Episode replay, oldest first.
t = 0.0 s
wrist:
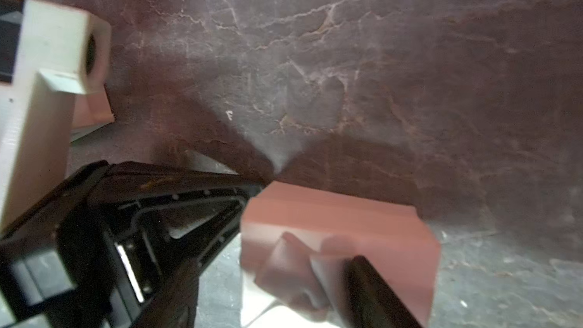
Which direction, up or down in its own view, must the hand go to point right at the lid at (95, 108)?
Direction: up.
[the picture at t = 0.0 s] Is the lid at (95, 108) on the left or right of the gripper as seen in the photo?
Left.
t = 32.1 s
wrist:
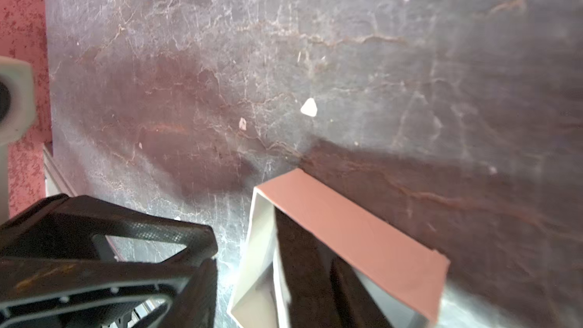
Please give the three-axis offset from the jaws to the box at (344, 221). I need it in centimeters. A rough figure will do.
It's 3 cm right, 1 cm up and 2 cm forward.
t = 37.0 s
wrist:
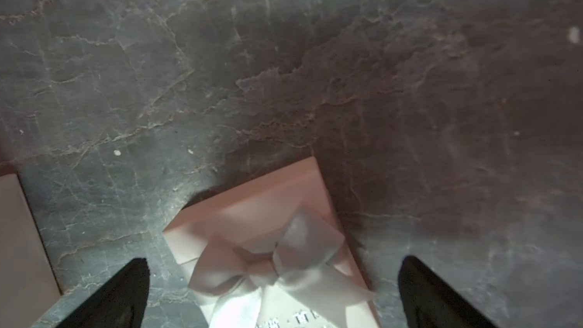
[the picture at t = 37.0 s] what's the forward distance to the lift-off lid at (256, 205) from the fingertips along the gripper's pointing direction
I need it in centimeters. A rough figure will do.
Estimated 2 cm.
